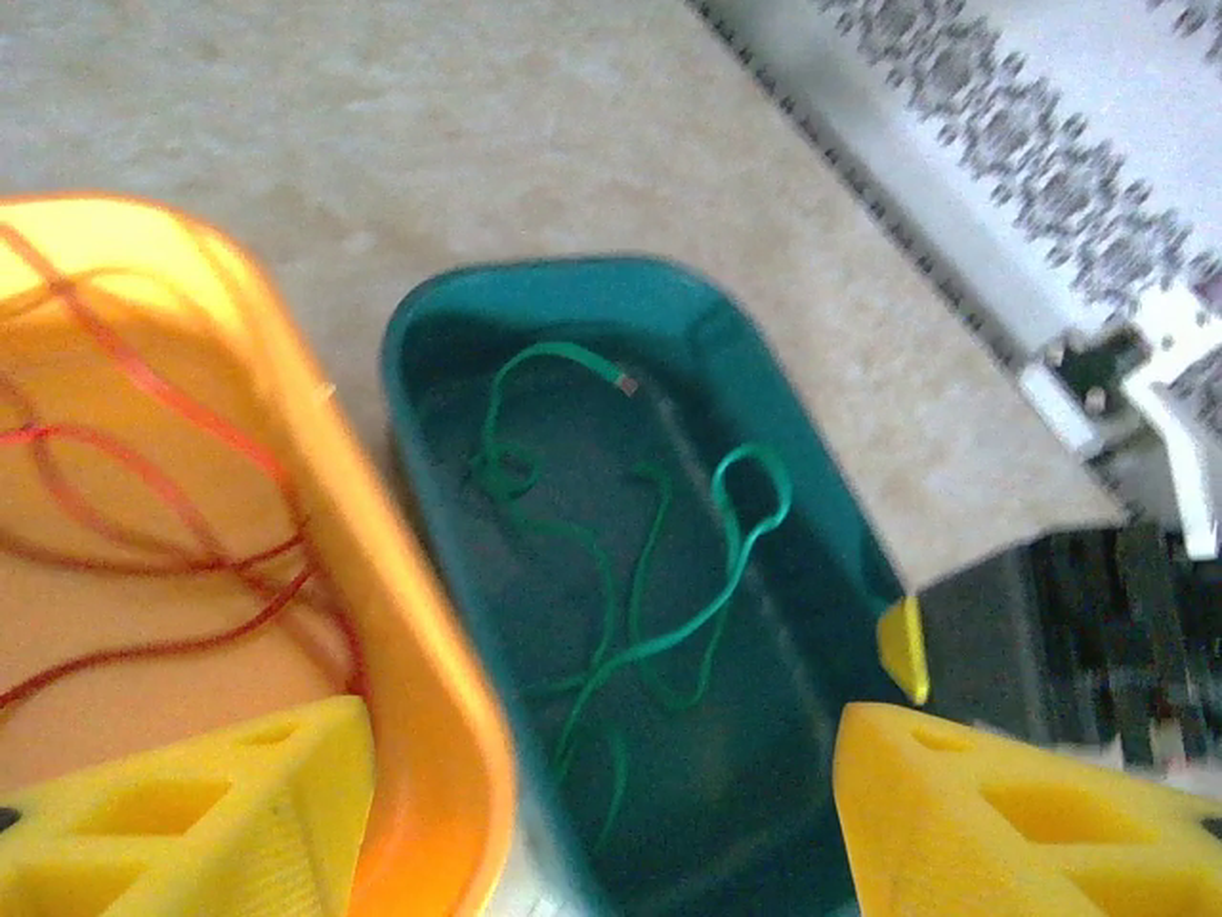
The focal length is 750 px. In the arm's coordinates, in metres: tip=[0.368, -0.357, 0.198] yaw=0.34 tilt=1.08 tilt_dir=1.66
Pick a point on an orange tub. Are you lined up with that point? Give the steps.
Orange tub: pixel (392, 593)
Going straight down, the gripper lands at: (367, 857)
Offset right in the image ≈ -0.011 m (measured in the arm's xy plane; from this camera angle, the point appears right of the landing spot)
Offset up in the image ≈ 0.067 m
Image right, in the arm's axes = (cos(yaw), sin(yaw)) = (cos(0.34), sin(0.34)) = (0.943, 0.333)
Image up, in the arm's axes = (-sin(yaw), cos(yaw)) = (-0.333, 0.943)
Move = offset right × image right + offset up × image up = -0.011 × (0.943, 0.333) + 0.067 × (-0.333, 0.943) = (-0.033, 0.060) m
Target = tip + move = (0.368, -0.357) + (-0.033, 0.060) = (0.335, -0.297) m
Distance to move = √((-0.033)² + 0.060²) = 0.068 m
Lined up (within 0.02 m)? 0.068 ≥ 0.02, so no
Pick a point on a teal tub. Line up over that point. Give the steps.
Teal tub: pixel (804, 440)
Going straight down, the gripper lands at: (367, 857)
Offset right in the image ≈ 0.139 m
Offset up in the image ≈ 0.153 m
Image right, in the arm's axes = (cos(yaw), sin(yaw)) = (cos(0.34), sin(0.34)) = (0.943, 0.333)
Image up, in the arm's axes = (-sin(yaw), cos(yaw)) = (-0.333, 0.943)
Move = offset right × image right + offset up × image up = 0.139 × (0.943, 0.333) + 0.153 × (-0.333, 0.943) = (0.080, 0.191) m
Target = tip + move = (0.368, -0.357) + (0.080, 0.191) = (0.448, -0.166) m
Distance to move = √(0.080² + 0.191²) = 0.207 m
Lined up before moving (within 0.02 m)? 0.207 ≥ 0.02, so no
